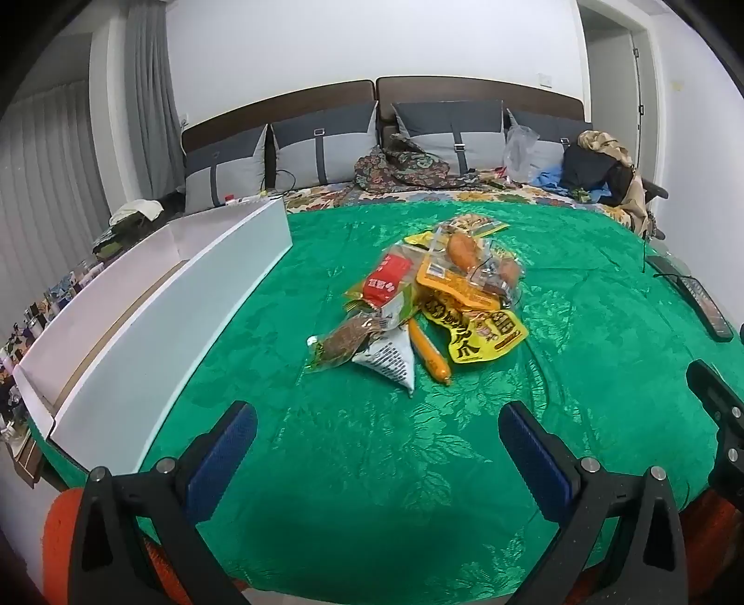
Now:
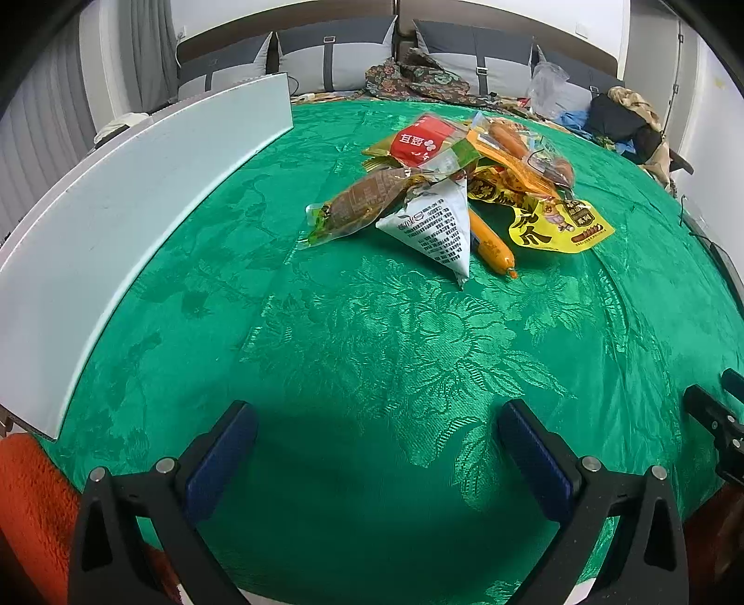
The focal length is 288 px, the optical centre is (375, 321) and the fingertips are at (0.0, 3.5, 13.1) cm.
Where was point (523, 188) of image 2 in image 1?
[463, 308]
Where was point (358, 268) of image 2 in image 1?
[344, 387]
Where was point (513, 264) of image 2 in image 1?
[448, 374]
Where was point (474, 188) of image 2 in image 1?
[431, 308]
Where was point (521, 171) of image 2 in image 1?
[462, 291]
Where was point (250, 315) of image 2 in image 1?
[276, 420]
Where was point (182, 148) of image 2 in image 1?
[209, 285]
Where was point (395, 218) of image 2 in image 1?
[363, 356]
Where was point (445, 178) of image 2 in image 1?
[392, 327]
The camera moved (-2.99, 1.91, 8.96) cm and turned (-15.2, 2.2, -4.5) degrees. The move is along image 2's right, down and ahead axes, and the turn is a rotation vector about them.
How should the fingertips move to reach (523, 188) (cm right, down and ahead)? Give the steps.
In image 1: (463, 308)
Lens distortion: too large to triangulate
Estimated depth ≈ 17.9 cm
Right of the camera ≈ 11.1 cm
Down from the camera ≈ -10.0 cm
From the fingertips = (right, down, depth) − fingertips = (11.1, -10.0, 17.9) − (0.0, 3.5, 13.1) = (11.1, -13.5, 4.8) cm
Between the fingers? no
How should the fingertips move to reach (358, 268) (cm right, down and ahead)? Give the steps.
In image 1: (344, 387)
Lens distortion: small
With the camera's turn undone = (344, 387) rotated by (15.2, -2.2, 4.5) degrees = (332, 307)
Shift in y = 307 − 268 = 39 px
Pixels from centre = 307 − 321 = -14 px
Depth = (focal length × move down − pixels from centre × move ahead) ÷ shift = (288 × 1.91 − (-14) × 8.96) ÷ 39 = (550.08 − (-125.44)) ÷ 39 = 675.52 ÷ 39 = 17.3 cm
Right of the camera = (x − centre x) × depth ÷ focal length = (358 − 375) × 17.3 ÷ 288 = -1.0 cm
Down from the camera = (y − centre y) × depth ÷ focal length = (268 − 321) × 17.3 ÷ 288 = -3.2 cm
From the fingertips = (right, down, depth) − fingertips = (-1.0, -3.2, 17.3) − (0.0, 3.5, 13.1) = (-1.0, -6.7, 4.2) cm
Between the fingers? no
